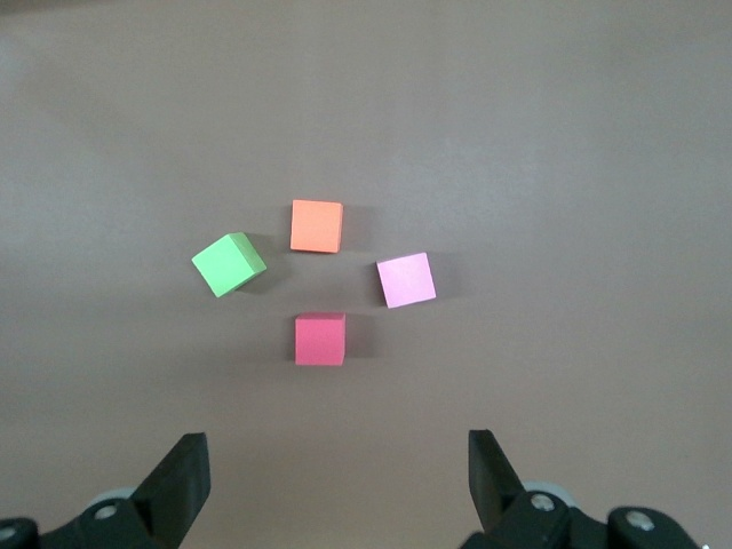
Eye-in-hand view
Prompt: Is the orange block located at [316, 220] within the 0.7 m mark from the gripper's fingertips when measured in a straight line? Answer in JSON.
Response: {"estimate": true}

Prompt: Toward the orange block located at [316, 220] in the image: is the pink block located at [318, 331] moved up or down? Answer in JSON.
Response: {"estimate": "up"}

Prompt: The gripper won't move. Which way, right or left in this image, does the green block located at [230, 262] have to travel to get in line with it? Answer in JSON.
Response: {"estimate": "right"}

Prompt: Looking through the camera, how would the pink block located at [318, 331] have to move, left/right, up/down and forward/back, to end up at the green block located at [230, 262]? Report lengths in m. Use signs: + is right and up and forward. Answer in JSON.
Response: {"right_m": -0.110, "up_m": 0.087, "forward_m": -0.011}

